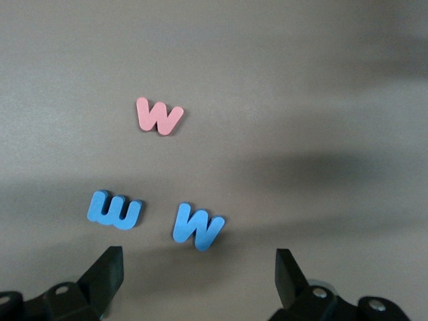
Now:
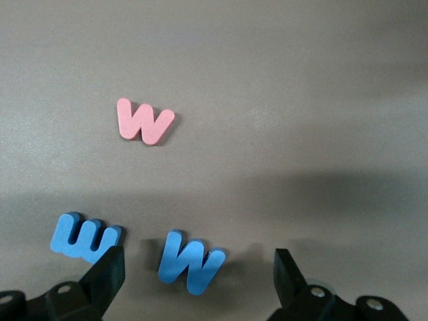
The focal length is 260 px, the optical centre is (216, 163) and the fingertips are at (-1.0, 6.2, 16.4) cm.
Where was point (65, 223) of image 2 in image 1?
[98, 198]
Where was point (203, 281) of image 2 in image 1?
[208, 240]
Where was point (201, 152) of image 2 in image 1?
[204, 140]
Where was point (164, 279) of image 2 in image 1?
[177, 240]
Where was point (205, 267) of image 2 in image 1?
[209, 230]
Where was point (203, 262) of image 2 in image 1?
[207, 226]
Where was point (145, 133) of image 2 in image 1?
[160, 126]
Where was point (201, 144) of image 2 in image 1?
[204, 134]
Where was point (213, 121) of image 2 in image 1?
[214, 115]
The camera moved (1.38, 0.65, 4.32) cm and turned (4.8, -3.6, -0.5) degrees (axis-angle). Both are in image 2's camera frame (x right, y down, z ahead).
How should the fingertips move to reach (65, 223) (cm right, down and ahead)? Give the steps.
Match in image 1: (98, 198)
Lens distortion: small
Corrected for the turn = (98, 198) rotated by (-4.8, 3.6, 0.5) degrees = (115, 218)
Parallax in x = 115 − 65 = 50 px
Pixels from centre = 115 − 216 = -101 px
Depth = (focal length × move right − pixels from centre × move ahead) ÷ parallax = (260 × 1.38 − (-101) × 4.32) ÷ 50 = (358.8 − (-436.32)) ÷ 50 = 795.12 ÷ 50 = 15.9 cm
Right of the camera = (x − centre x) × depth ÷ focal length = (65 − 216) × 15.9 ÷ 260 = -9.2 cm
Down from the camera = (y − centre y) × depth ÷ focal length = (223 − 163) × 15.9 ÷ 260 = 3.7 cm
Offset = (right, down, depth) − fingertips = (-9.2, 3.7, 15.9) − (-1.0, 6.2, 16.4) = (-8.2, -2.5, -0.5) cm
Would the fingertips close on that exact spot? no
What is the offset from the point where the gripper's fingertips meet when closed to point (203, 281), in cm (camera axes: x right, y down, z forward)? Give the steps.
Match in image 1: (208, 240)
Lens distortion: small
Corrected for the turn = (208, 240) rotated by (-4.8, 3.6, 0.5) degrees = (224, 264)
Parallax in x = 224 − 203 = 21 px
Pixels from centre = 224 − 216 = 8 px
Depth = (focal length × move right − pixels from centre × move ahead) ÷ parallax = (260 × 1.38 − 8 × 4.32) ÷ 21 = (358.8 − 34.56) ÷ 21 = 324.24 ÷ 21 = 15.4 cm
Right of the camera = (x − centre x) × depth ÷ focal length = (203 − 216) × 15.4 ÷ 260 = -0.8 cm
Down from the camera = (y − centre y) × depth ÷ focal length = (281 − 163) × 15.4 ÷ 260 = 7.0 cm
Offset = (right, down, depth) − fingertips = (-0.8, 7.0, 15.4) − (-1.0, 6.2, 16.4) = (0.2, 0.8, -1.0) cm
Would the fingertips close on that exact spot? yes
